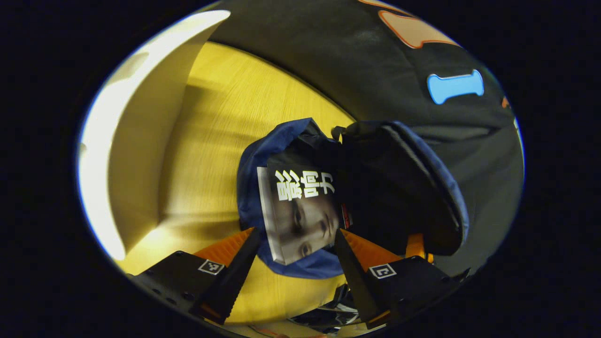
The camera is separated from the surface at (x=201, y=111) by 0.176 m.
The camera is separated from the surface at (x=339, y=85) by 0.361 m.
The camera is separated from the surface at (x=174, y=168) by 0.149 m.
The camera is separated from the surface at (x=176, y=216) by 0.141 m.
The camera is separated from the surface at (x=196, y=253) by 0.078 m.
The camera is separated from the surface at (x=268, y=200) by 0.182 m.
